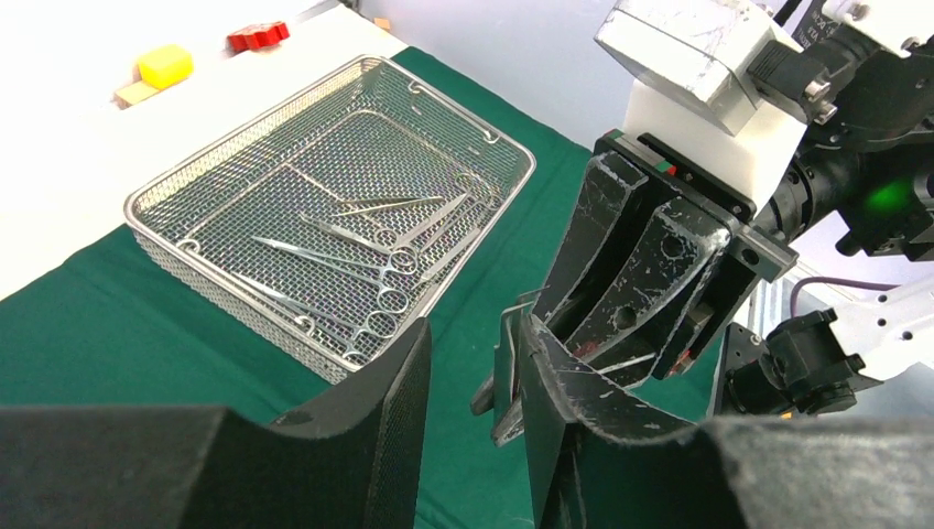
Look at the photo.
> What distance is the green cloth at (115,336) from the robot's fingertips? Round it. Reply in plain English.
I estimate 37 centimeters.
